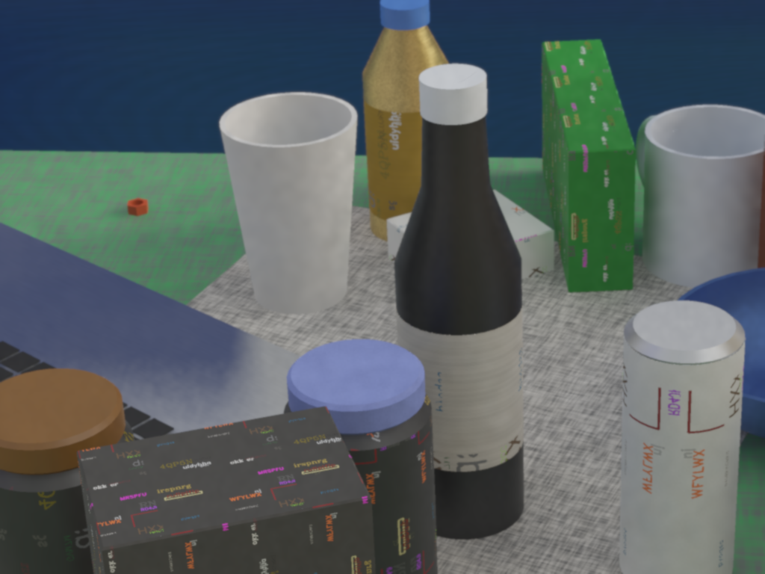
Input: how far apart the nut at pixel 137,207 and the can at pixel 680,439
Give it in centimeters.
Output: Around 53.7 cm.
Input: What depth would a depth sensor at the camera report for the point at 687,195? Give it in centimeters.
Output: It's 113.2 cm away.
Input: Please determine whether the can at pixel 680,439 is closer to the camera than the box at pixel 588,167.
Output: Yep.
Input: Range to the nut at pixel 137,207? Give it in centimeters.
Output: It's roughly 127.8 cm from the lens.
